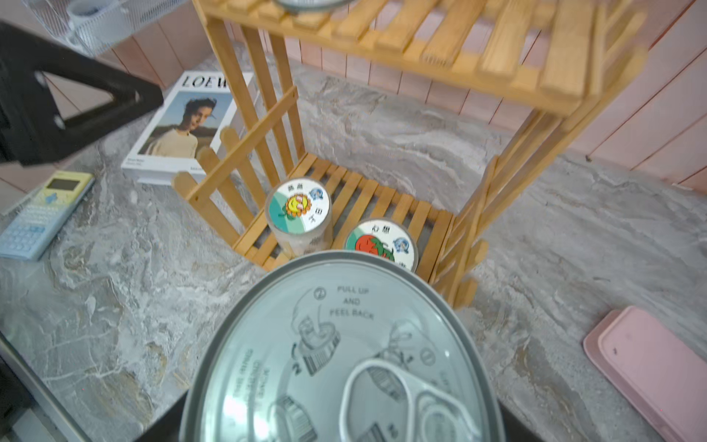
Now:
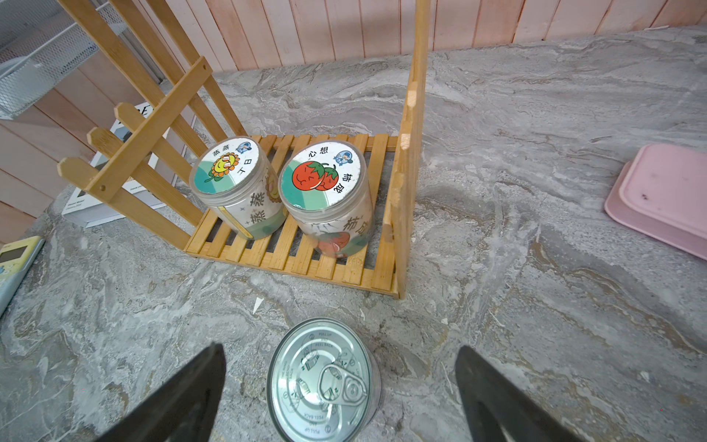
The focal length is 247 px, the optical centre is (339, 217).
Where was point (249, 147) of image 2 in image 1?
[320, 195]
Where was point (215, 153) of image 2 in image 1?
[290, 188]
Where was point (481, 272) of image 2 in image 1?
hidden
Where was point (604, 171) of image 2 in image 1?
[594, 309]
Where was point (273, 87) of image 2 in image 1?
[334, 102]
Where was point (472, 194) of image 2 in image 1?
[485, 288]
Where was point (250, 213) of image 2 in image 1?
[305, 248]
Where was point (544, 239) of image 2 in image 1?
[530, 349]
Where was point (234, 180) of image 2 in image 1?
[305, 226]
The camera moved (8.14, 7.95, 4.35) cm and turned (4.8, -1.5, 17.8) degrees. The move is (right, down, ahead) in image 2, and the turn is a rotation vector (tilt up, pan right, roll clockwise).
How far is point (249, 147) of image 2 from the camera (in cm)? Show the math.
Same point in image 1: (320, 195)
Lens distortion: small
With the camera's turn undone = (320, 195) rotated by (-4.8, 1.5, -17.8) degrees = (324, 221)
Disparity in x = 324 - 249 = 75 px
Pixels from centre = 324 - 339 = -15 px
Depth = (focal length * move right - pixels from centre * move ahead) / disparity = (247 * 8.14 - (-15) * 4.35) / 75 = (2010.58 - (-65.25)) / 75 = 2075.83 / 75 = 27.7 cm
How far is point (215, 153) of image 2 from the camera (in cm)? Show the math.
Same point in image 1: (290, 188)
Lens distortion: small
With the camera's turn undone = (290, 188) rotated by (-4.8, 1.5, -17.8) degrees = (293, 224)
Disparity in x = 293 - 215 = 78 px
Pixels from centre = 293 - 339 = -46 px
Depth = (focal length * move right - pixels from centre * move ahead) / disparity = (247 * 8.14 - (-46) * 4.35) / 78 = (2010.58 - (-200.1)) / 78 = 2210.68 / 78 = 28.3 cm
